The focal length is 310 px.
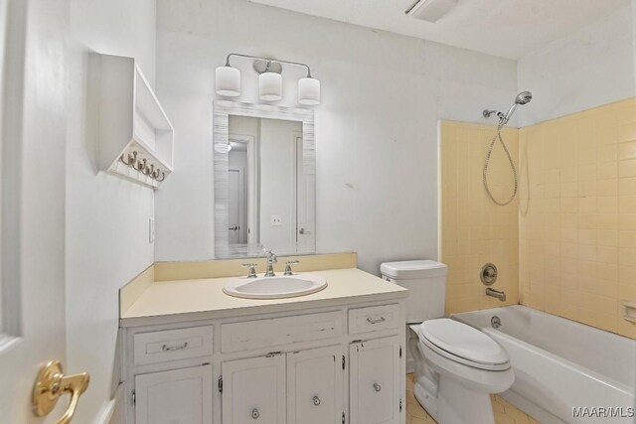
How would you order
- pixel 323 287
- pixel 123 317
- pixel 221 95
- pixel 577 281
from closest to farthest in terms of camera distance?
1. pixel 123 317
2. pixel 323 287
3. pixel 221 95
4. pixel 577 281

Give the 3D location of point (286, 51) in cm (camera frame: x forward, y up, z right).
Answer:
(189, 98, -19)

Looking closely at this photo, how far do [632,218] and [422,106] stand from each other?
4.62ft

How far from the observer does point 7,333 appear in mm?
359

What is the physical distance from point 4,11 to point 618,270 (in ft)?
8.97

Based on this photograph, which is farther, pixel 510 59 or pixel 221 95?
pixel 510 59

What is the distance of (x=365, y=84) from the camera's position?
206 centimetres

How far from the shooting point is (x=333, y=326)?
1.38 m

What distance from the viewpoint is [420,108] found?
7.25 feet

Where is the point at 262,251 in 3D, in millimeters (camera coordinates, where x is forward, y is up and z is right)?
(1835, -235, -326)

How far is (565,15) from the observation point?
6.46 ft

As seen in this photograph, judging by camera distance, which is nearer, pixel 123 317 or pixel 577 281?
pixel 123 317

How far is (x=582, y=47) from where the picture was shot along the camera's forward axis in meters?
2.10

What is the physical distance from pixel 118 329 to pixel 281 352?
2.00ft

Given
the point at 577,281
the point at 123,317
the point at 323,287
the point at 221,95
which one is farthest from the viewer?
the point at 577,281

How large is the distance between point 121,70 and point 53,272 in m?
0.70

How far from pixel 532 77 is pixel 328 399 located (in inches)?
105

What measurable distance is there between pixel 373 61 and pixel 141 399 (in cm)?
220

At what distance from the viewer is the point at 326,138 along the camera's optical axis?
77.3 inches

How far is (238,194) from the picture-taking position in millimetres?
1789

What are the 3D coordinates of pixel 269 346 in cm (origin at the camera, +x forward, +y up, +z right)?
(128, -55, -20)

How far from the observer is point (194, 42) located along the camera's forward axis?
5.61ft
